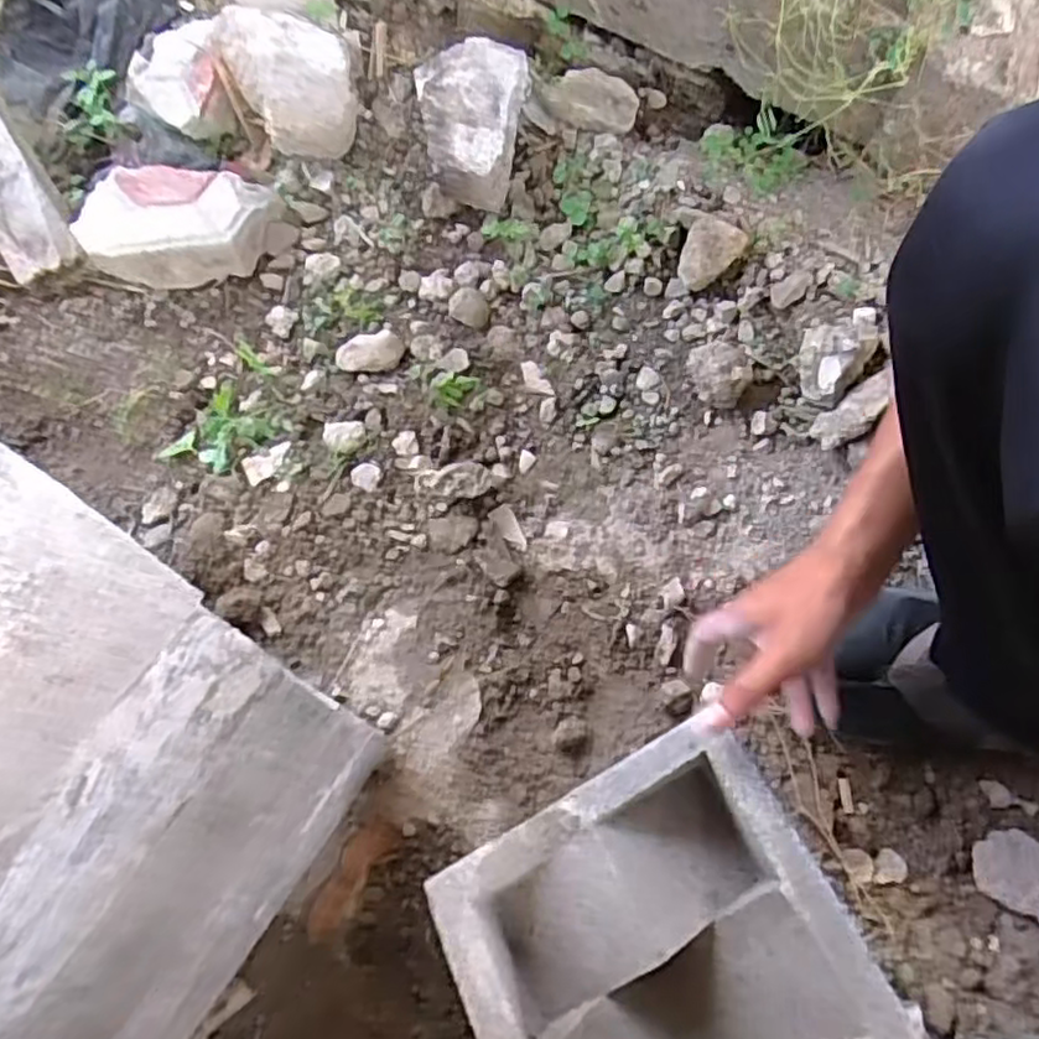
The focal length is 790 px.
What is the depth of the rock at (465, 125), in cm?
78.1
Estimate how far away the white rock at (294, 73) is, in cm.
80.0
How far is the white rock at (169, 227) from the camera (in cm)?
74.9
